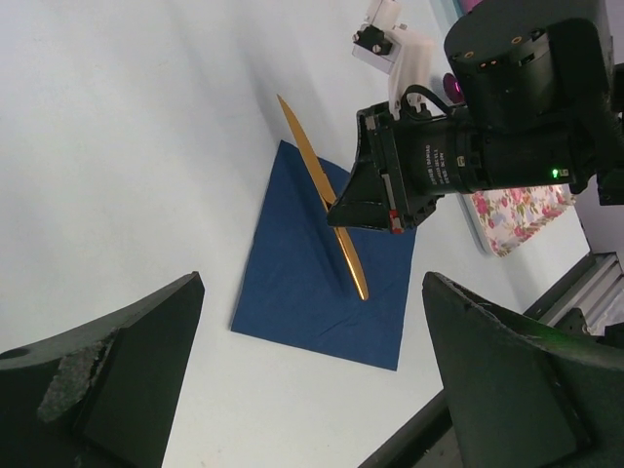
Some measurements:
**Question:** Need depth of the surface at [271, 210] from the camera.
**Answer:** approximately 38 cm

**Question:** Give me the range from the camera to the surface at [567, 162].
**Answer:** approximately 22 cm

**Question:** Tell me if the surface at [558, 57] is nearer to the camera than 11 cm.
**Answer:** nope

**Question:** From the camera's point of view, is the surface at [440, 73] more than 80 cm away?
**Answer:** nope

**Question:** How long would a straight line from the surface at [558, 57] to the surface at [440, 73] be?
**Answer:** approximately 42 cm

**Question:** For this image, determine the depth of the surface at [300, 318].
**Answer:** approximately 38 cm

